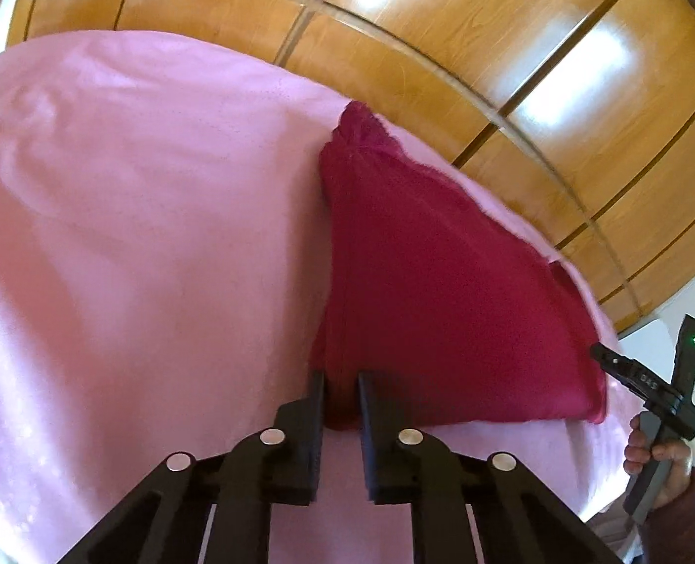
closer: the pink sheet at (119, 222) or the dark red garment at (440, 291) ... pink sheet
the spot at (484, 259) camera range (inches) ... 9
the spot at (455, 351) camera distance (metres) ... 0.16
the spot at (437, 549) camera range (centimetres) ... 4
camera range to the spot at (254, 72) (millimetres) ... 302
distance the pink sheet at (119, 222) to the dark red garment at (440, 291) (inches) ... 7
